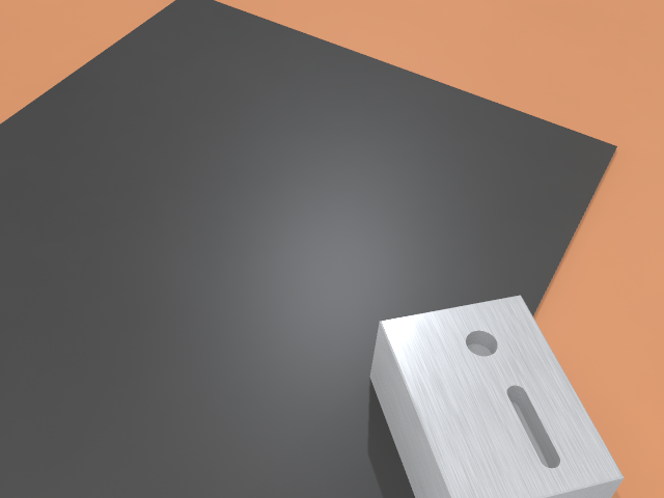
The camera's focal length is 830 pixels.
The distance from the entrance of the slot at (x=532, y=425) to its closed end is 1 cm.
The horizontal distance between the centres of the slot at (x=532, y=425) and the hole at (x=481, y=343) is 3 cm.
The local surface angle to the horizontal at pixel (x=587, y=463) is 0°.
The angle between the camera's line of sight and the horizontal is 46°.
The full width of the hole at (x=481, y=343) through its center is 1 cm.
